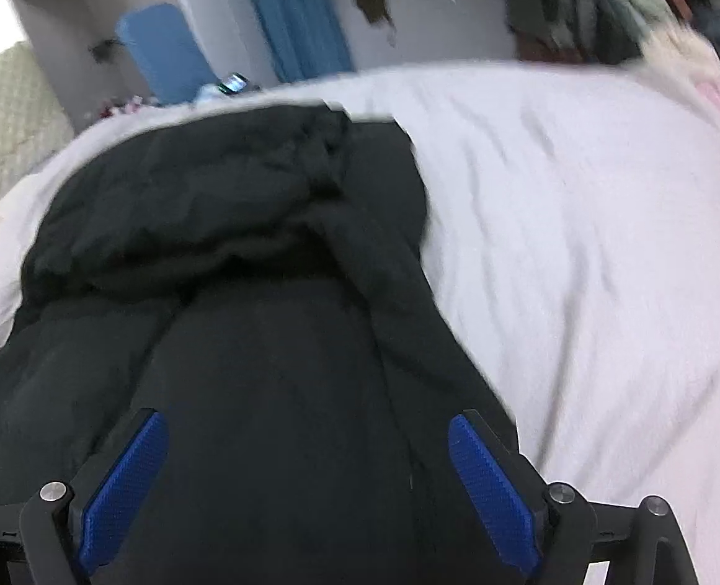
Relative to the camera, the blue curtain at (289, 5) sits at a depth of 162.5 centimetres.
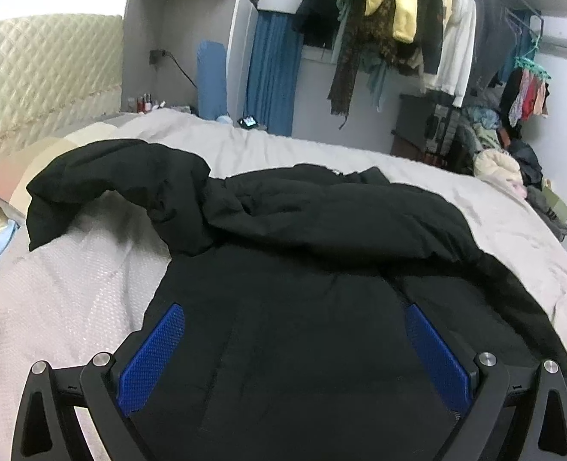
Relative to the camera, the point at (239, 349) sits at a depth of 22.8 centimetres.
